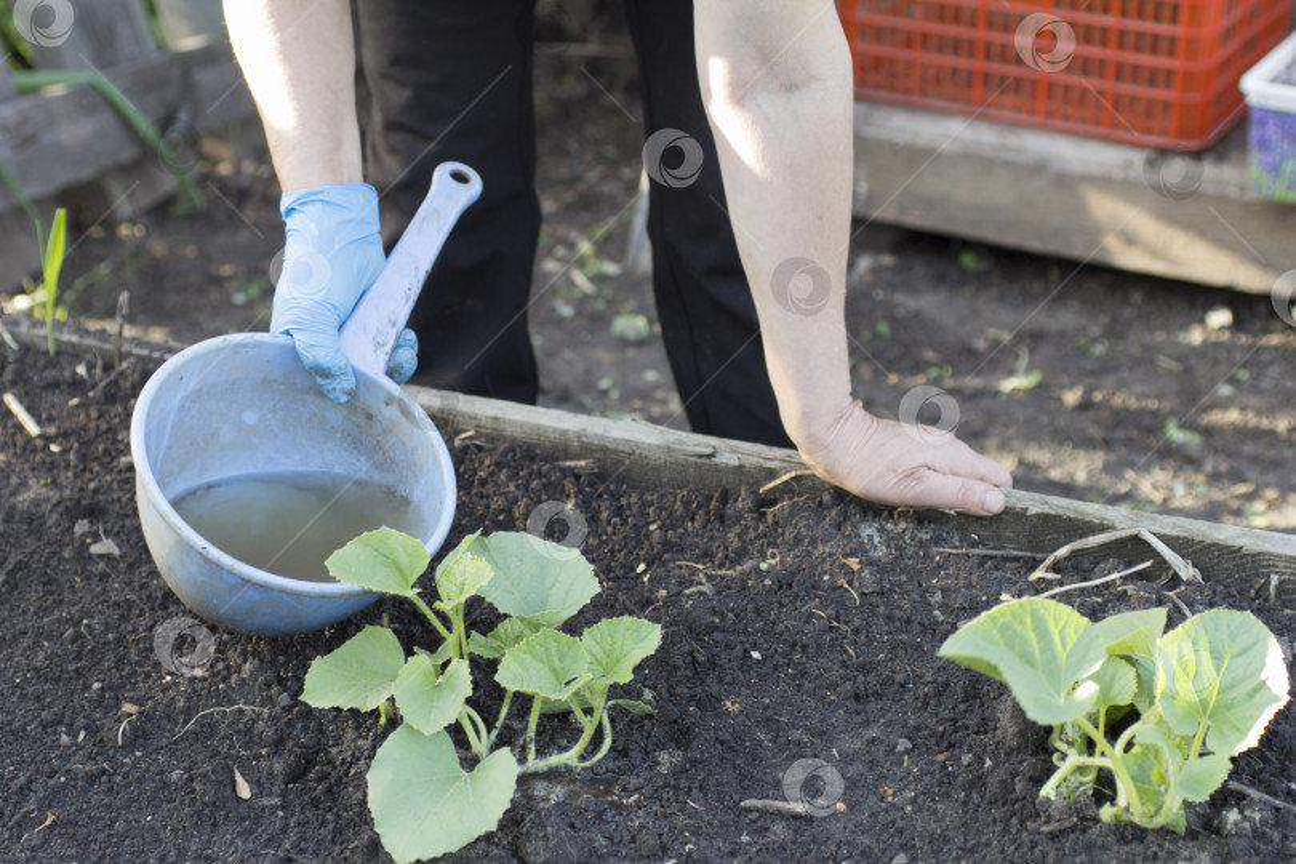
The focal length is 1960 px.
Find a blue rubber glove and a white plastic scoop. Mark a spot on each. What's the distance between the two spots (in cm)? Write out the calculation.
Blue rubber glove: at (332, 280), depth ≈ 124.9 cm
White plastic scoop: at (295, 442), depth ≈ 125.8 cm
Difference across the image ≈ 10.6 cm
Depth difference = 125.8 - 124.9 = 0.9 cm
Distance = √(difference across the image² + depth difference²) = √(10.6² + 0.9²) = 10.6 cm
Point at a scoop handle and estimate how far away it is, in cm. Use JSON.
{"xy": [407, 269], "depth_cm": 124.8}
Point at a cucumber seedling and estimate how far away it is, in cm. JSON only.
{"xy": [1132, 696], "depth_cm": 103.9}
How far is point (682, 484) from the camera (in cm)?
131.6
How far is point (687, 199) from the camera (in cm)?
146.1
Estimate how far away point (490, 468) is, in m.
1.316
